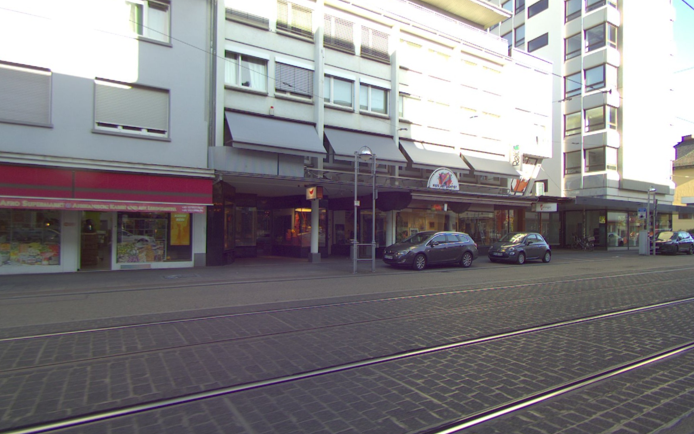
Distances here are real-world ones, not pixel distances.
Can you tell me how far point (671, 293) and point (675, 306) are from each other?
1.93 meters

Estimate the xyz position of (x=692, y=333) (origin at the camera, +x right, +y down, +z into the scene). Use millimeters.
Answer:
(4865, 1578, 5646)

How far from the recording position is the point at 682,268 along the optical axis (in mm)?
15051

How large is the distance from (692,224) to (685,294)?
49.6 meters

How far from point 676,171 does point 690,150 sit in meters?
3.06

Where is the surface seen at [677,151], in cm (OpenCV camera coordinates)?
(4901, -920, 5984)

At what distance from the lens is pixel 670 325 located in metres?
6.18

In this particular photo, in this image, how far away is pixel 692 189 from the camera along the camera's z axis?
154 ft

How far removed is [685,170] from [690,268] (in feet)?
139

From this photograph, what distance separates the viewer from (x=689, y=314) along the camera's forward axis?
22.8 ft

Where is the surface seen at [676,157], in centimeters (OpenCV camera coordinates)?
(3986, -676, 4869)

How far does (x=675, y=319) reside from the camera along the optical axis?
6.55 metres

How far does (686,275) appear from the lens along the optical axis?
13.0m

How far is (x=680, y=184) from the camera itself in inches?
1882

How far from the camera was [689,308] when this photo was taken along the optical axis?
7.52m

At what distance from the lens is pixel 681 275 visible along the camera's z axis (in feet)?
42.8
